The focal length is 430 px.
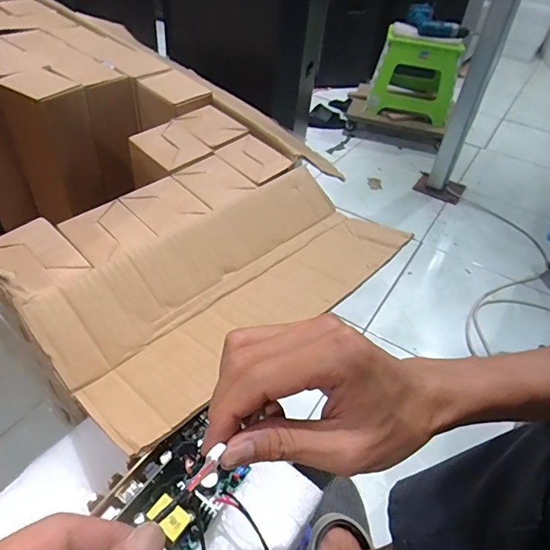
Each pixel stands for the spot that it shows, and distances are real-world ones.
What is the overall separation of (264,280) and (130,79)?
1.335ft

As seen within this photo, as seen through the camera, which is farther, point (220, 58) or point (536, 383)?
point (220, 58)

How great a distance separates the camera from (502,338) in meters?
0.95

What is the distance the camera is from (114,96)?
0.65 m

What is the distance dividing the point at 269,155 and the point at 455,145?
2.920 ft

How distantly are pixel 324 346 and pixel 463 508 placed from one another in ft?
0.89

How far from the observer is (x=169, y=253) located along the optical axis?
0.45 metres

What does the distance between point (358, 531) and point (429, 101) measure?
1.44 meters

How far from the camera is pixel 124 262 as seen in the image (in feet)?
1.42

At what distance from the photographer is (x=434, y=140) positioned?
156.2 cm

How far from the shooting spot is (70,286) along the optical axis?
0.41 meters

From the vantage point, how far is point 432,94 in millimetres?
1533

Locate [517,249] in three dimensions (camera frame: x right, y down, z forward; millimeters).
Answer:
(670, -71, 1186)

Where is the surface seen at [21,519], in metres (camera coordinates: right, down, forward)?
(-0.199, 0.192, 0.337)

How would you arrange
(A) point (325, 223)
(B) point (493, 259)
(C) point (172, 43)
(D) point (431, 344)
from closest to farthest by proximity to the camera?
(A) point (325, 223)
(D) point (431, 344)
(C) point (172, 43)
(B) point (493, 259)

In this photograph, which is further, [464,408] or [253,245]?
[253,245]

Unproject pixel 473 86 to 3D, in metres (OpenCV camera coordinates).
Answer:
(0.536, -0.510, 1.163)

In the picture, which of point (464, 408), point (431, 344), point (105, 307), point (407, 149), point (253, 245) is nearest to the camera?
point (464, 408)

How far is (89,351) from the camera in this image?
0.39 metres

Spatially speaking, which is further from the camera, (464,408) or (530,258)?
(530,258)

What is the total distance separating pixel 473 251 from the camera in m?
1.18

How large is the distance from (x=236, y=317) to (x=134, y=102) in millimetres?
442

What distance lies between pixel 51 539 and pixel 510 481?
0.32 m
